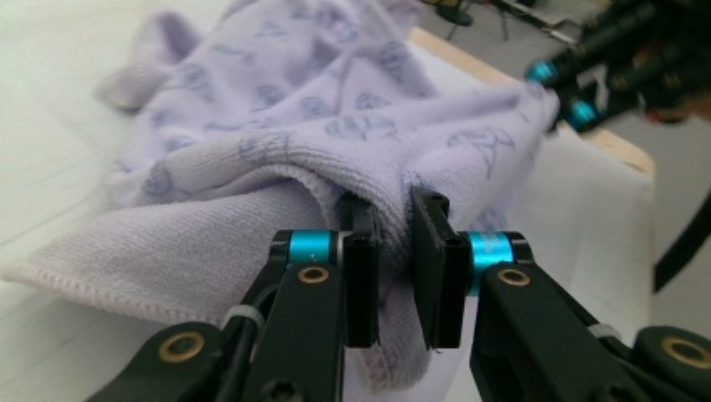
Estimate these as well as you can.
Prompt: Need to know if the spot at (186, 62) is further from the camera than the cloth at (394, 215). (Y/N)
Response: Y

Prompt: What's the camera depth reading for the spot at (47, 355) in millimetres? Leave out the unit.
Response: 132

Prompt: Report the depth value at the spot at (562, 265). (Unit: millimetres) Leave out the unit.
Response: 234

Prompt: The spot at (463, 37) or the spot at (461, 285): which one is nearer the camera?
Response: spot at (461, 285)

